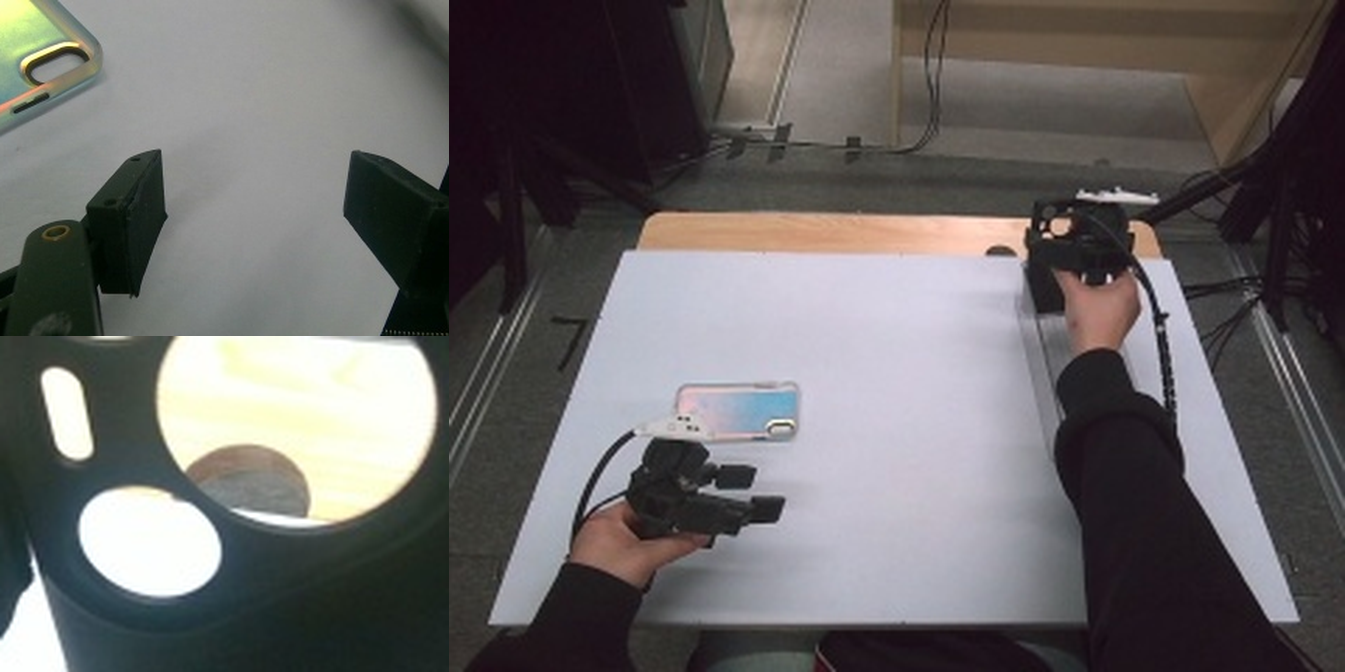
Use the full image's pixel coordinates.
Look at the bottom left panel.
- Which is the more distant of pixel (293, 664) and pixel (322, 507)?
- pixel (322, 507)
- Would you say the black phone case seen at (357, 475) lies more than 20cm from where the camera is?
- yes
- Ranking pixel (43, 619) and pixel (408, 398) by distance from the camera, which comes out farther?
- pixel (408, 398)
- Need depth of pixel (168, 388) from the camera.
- 28.8cm
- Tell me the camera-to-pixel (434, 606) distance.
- 9.1cm
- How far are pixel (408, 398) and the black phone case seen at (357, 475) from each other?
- 4.4cm
